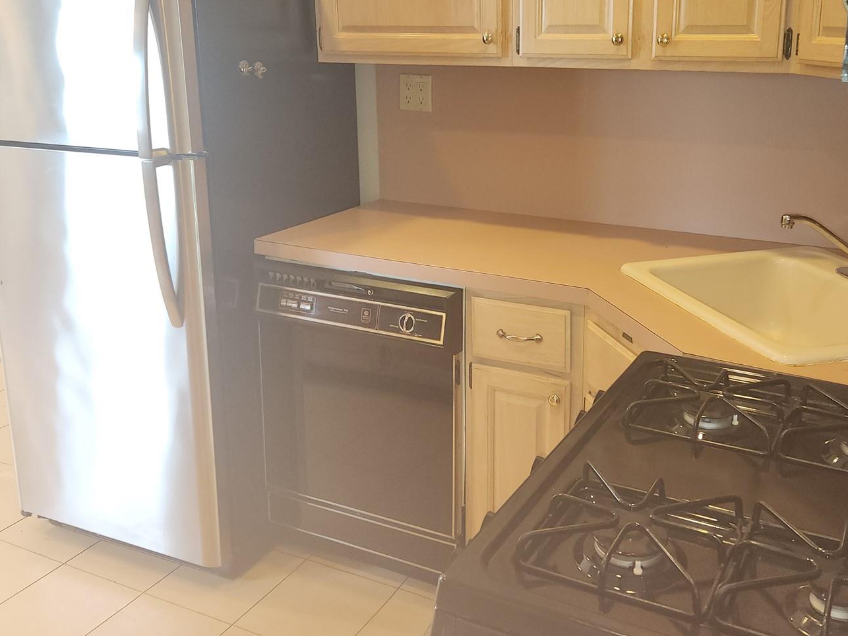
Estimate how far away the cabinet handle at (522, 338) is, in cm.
208.7
